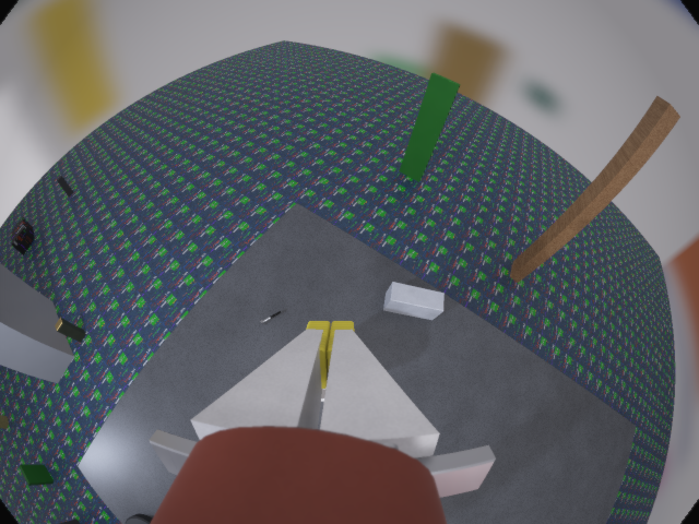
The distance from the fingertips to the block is 29 cm.
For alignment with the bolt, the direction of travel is left.
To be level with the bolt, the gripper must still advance 25 cm.
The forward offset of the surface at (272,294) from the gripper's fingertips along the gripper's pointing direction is 29 cm.
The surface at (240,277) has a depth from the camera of 43 cm.
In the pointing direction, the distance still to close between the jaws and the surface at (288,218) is 39 cm.
